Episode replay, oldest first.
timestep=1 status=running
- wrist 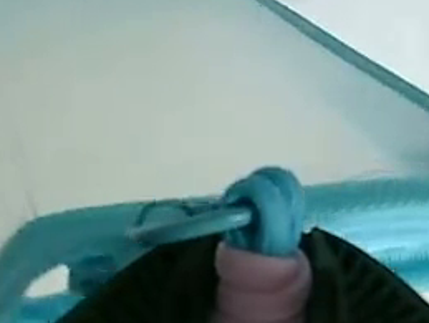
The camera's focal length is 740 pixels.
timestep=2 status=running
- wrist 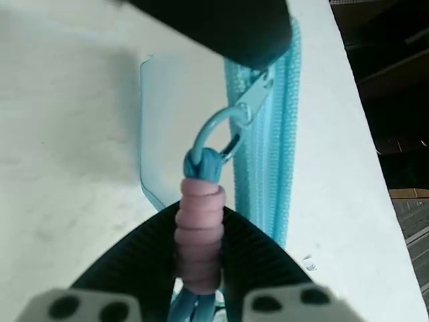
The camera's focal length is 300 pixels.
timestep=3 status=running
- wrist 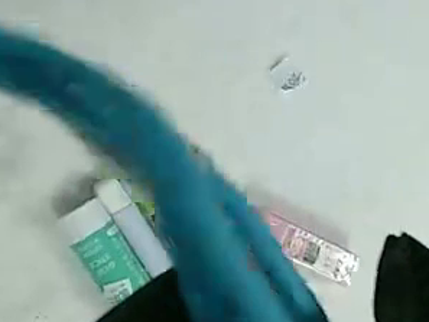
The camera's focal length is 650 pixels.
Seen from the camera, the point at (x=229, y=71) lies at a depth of 0.298 m.
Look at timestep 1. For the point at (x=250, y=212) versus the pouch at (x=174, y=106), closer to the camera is the point at (x=250, y=212).
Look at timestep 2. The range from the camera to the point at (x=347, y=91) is 0.405 m.
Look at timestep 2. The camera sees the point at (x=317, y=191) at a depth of 0.367 m.
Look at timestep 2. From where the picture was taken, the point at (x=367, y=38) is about 1.297 m away.
